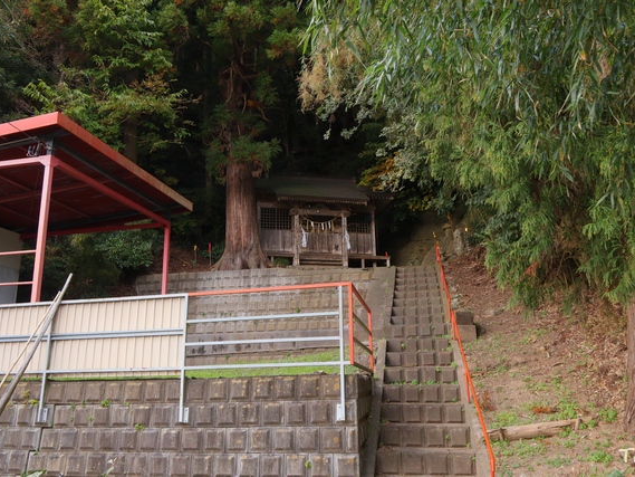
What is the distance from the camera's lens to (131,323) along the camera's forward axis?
6.36 m

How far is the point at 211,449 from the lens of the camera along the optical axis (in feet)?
18.8

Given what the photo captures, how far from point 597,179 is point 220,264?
13.1 metres

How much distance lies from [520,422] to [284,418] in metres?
3.34

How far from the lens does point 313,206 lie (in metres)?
19.1

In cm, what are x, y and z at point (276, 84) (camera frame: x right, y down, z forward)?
(-152, -569, 2042)

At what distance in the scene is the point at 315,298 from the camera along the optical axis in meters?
13.2

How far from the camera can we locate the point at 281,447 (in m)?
5.60

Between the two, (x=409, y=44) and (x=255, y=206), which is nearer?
(x=409, y=44)

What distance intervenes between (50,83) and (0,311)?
40.2 feet

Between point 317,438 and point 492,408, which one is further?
point 492,408

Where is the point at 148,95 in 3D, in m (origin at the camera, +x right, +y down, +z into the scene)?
(-4.68, -3.97, 15.46)

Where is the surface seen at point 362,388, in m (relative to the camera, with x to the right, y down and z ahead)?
(0.49, 1.63, 6.02)

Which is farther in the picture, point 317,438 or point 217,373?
point 217,373

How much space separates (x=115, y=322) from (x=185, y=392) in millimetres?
1245

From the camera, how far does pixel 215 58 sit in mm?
17541

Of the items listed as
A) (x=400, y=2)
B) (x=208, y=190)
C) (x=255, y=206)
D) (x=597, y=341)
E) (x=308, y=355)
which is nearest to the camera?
(x=400, y=2)

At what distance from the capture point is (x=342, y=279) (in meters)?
14.1

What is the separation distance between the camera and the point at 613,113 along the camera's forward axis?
4.91 m

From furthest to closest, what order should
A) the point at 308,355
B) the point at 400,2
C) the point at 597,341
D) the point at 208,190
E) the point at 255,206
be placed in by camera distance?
the point at 208,190, the point at 255,206, the point at 308,355, the point at 597,341, the point at 400,2

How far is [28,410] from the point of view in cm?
634

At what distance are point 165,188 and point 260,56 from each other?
8.45 m

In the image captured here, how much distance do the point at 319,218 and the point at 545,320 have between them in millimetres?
10114
